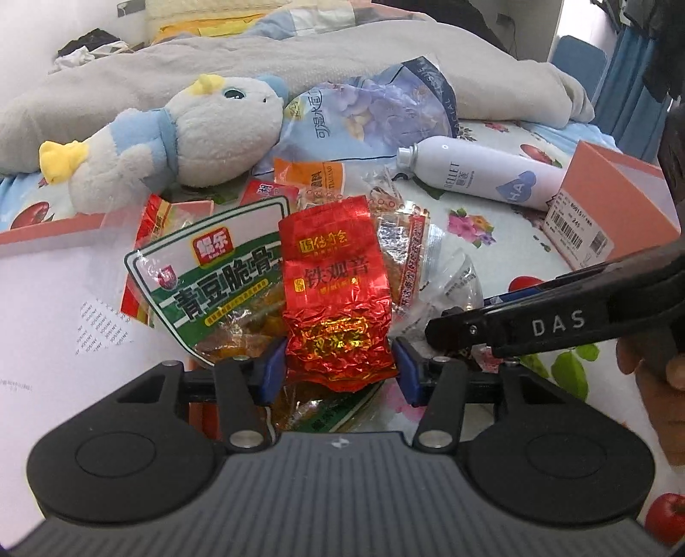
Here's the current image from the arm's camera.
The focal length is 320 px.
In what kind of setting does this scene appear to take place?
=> The scene appears to be a lived-in room, with rumpled bedding in the background and assorted items spread in front of it.
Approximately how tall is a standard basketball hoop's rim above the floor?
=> The rim of a standard basketball hoop is approximately 3.05 metres, or 10 feet, above the floor.
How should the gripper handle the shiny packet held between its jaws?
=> It should hold the packet with gentle, even pressure so that the thin wrapper is not torn or its contents crushed.
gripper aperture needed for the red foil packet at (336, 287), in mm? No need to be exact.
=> 51 mm
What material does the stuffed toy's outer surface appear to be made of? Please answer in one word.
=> Plush
